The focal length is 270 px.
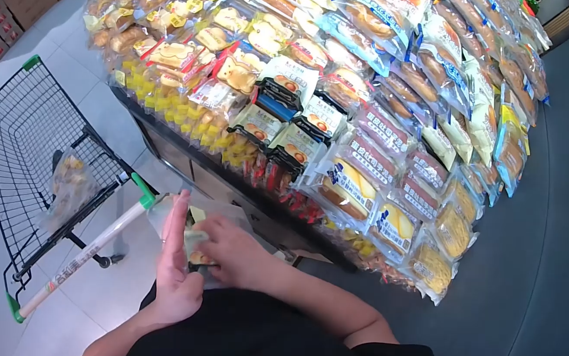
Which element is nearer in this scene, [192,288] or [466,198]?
[192,288]

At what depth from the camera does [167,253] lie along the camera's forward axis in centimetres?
27.7

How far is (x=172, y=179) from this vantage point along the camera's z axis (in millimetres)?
1348

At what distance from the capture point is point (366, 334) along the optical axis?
1.171 feet

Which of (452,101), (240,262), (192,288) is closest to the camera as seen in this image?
(192,288)

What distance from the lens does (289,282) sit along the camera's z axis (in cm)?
35.8

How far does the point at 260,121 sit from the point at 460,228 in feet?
1.614

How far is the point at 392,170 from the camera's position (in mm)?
473

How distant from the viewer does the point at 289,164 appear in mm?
512

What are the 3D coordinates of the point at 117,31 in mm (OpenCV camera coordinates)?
(-343, -316, 420)

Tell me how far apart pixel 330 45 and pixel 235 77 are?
211mm

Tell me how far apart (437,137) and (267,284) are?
461 mm

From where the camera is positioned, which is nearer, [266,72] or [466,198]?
[266,72]

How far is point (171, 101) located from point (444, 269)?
683mm

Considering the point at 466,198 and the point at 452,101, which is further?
the point at 466,198

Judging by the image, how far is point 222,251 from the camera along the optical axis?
356 mm

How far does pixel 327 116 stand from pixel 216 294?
44.5 centimetres

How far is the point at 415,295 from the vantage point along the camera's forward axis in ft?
1.882

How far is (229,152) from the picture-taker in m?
0.559

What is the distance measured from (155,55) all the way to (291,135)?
291 mm

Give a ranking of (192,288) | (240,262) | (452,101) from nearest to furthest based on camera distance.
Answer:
1. (192,288)
2. (240,262)
3. (452,101)

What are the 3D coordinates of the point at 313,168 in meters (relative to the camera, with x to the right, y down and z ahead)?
(0.050, -0.016, 0.456)

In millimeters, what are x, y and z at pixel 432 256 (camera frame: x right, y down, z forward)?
(322, 163, 489)
